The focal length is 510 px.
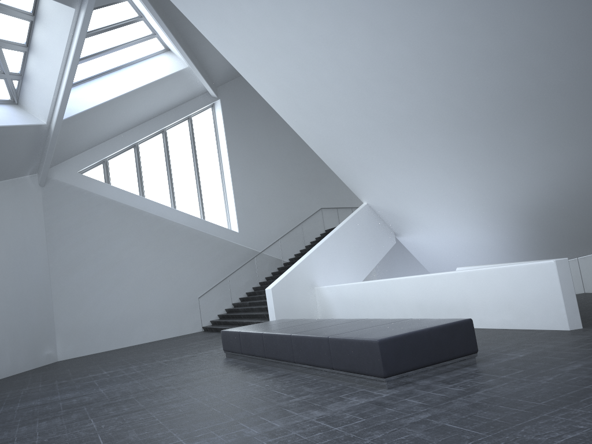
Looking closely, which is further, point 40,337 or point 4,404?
point 40,337

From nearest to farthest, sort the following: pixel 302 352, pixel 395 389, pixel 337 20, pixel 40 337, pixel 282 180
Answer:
pixel 395 389, pixel 302 352, pixel 337 20, pixel 40 337, pixel 282 180

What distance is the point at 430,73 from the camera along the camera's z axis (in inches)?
382

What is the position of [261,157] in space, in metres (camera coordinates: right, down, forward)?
(-1.58, -2.91, 23.14)

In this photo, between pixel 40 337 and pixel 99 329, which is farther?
pixel 99 329

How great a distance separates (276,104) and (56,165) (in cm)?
777

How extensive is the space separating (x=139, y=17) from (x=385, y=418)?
620 inches

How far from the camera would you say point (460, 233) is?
625 inches

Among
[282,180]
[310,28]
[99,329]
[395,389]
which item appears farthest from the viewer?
[282,180]

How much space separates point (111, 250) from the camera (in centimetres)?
1773

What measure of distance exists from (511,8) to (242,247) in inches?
618

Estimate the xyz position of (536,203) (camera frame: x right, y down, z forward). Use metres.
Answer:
(5.49, -0.42, 11.72)

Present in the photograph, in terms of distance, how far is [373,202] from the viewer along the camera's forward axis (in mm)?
17845

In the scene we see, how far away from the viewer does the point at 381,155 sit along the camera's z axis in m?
14.1

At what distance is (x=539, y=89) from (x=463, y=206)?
587 centimetres

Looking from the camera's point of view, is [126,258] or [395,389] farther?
[126,258]

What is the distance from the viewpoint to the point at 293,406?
5.70 m

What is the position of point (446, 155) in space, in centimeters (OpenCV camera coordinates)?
(355, -157, 1208)

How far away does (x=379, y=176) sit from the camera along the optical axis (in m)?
15.5

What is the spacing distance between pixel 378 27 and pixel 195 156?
43.7ft

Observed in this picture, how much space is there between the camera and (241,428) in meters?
5.13

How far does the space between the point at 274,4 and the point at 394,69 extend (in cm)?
284

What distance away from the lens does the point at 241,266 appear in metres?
21.3
